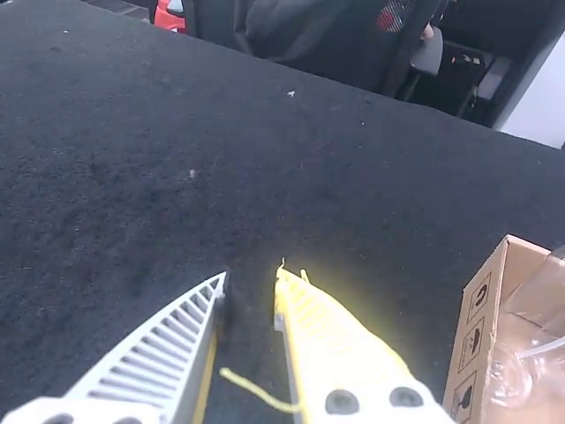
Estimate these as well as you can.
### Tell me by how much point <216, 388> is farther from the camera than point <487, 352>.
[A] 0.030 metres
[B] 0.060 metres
A

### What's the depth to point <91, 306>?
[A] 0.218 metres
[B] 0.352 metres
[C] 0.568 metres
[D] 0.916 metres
A

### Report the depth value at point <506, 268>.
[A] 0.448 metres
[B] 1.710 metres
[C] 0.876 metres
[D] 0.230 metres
D

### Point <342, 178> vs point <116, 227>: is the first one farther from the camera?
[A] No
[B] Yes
B

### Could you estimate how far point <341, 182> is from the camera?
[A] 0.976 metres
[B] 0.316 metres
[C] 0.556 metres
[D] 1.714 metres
B

